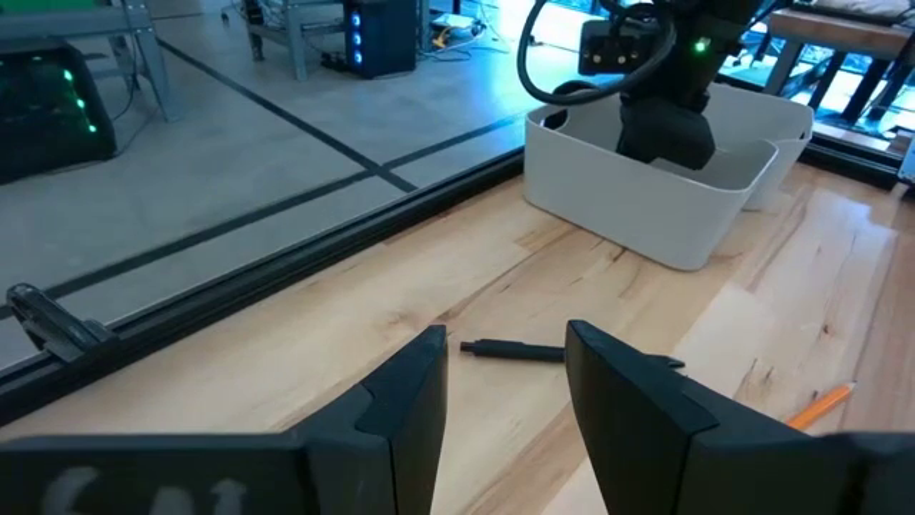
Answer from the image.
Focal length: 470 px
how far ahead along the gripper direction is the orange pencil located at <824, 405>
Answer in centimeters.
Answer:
14.0 cm along the approach axis.
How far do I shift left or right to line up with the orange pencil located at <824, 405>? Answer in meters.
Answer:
Approximately 0.213 m right.
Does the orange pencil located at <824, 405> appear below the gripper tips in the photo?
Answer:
Yes.
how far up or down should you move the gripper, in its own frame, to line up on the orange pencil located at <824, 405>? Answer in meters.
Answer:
Go 0.124 m down.
